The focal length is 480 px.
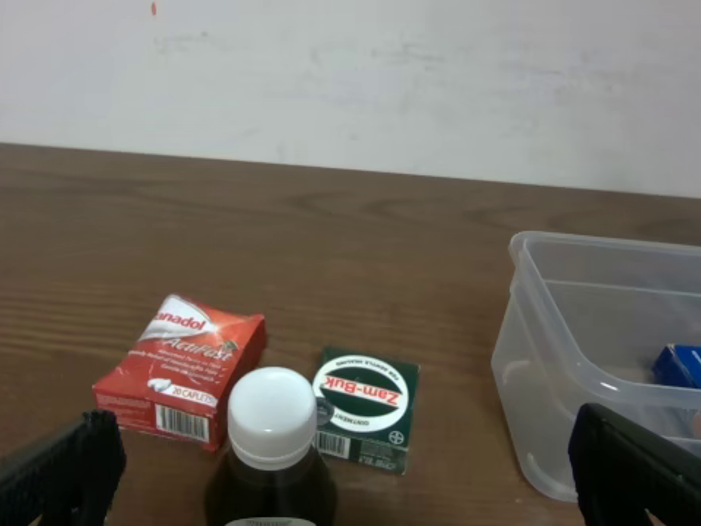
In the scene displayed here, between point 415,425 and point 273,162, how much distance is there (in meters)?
0.411

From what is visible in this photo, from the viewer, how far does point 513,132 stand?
23.11 inches

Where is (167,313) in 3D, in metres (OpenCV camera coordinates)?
(-0.116, 0.032, 0.295)

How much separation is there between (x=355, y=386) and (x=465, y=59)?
419 mm

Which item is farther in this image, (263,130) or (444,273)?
(263,130)

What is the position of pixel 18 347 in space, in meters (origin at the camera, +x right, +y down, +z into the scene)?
(-0.224, 0.057, 0.310)

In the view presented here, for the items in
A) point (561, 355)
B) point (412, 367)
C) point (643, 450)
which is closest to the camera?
point (643, 450)

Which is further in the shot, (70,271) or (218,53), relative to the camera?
(218,53)

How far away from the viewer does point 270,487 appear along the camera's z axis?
0.163 m

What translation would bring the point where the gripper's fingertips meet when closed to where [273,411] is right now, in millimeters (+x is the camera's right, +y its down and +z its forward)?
(-21, 15, 60)

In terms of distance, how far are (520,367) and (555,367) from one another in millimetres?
56

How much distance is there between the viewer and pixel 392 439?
0.834 ft

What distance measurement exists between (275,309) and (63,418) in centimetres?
15.9

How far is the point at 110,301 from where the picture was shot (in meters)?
0.358

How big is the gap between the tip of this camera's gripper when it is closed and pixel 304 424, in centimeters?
6.5

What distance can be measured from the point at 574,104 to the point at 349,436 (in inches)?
19.68

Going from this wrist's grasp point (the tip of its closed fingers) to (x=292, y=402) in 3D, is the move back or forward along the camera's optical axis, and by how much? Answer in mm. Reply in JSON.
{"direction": "forward", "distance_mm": 64}

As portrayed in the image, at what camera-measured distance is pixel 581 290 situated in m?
0.318

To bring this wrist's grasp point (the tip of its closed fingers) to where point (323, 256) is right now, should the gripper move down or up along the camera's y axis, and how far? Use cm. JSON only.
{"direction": "up", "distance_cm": 4.0}

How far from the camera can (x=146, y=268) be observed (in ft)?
1.306

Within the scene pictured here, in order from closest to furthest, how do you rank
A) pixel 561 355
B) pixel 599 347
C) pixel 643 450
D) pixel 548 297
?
pixel 643 450 → pixel 561 355 → pixel 548 297 → pixel 599 347

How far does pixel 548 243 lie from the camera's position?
0.973 feet

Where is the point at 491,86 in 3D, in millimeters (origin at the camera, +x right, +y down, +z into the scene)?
(163, -205, 557)

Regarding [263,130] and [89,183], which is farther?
[263,130]

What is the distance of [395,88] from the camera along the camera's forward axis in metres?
0.556

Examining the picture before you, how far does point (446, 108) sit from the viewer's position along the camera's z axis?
1.869 ft

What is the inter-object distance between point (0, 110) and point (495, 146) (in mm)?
612
